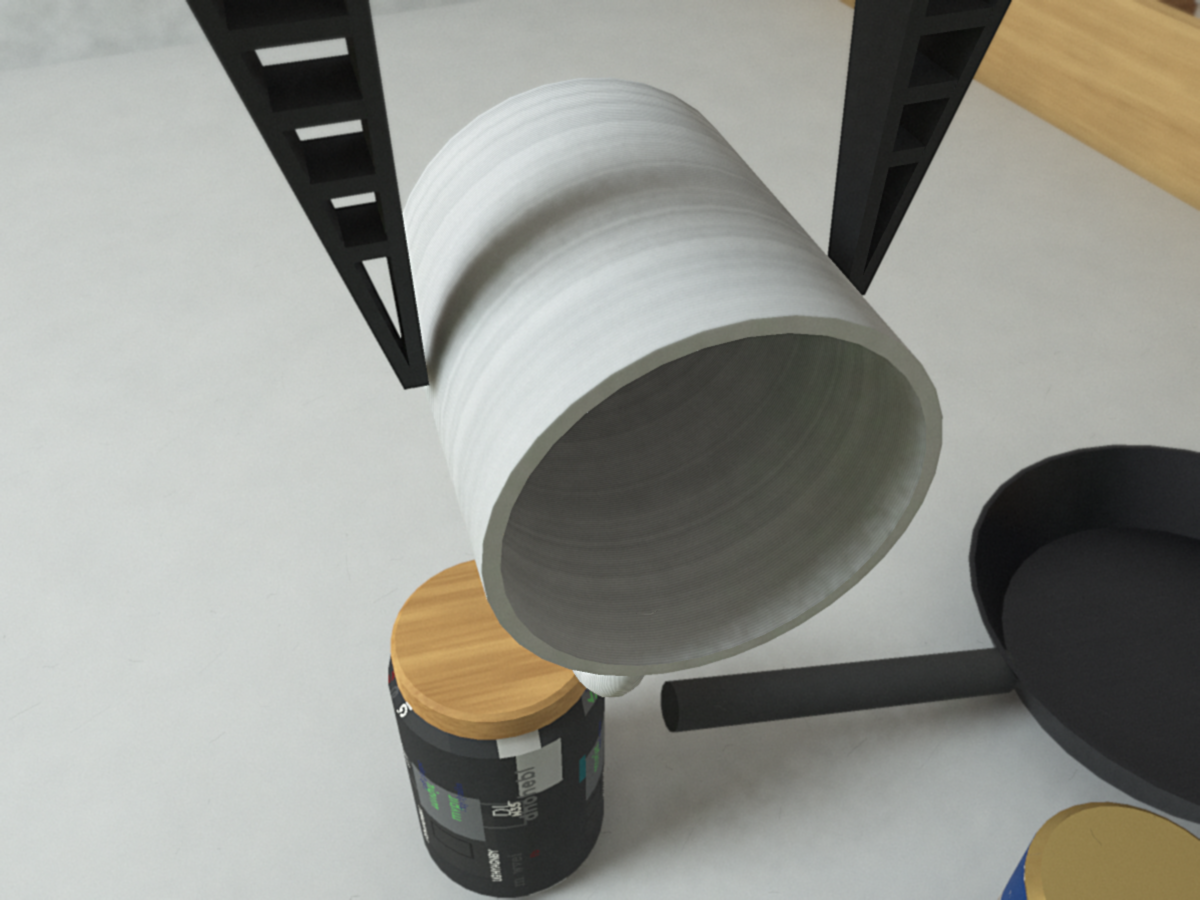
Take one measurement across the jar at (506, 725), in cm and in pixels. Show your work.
True size ≈ 7.8 cm
Edges: (403, 749), (604, 703)
Size in pixels = √((604 - 403)² + (749 - 703)²) = 206 px
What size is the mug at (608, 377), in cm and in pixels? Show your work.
True size ≈ 11.2 cm
Edges: (426, 168), (815, 613)
Size in pixels = √((815 - 426)² + (613 - 168)²) = 591 px
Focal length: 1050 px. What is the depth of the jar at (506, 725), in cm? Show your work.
Distance = focal length · true size / size in pixels = 1050 · 7.8 / 206 = 39.8 cm
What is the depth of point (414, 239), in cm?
20.0
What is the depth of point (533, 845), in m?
0.421
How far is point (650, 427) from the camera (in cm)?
24.0
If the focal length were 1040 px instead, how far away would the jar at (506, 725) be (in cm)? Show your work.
Distance = focal length · true size / size in pixels = 1040 · 7.8 / 206 = 39.4 cm
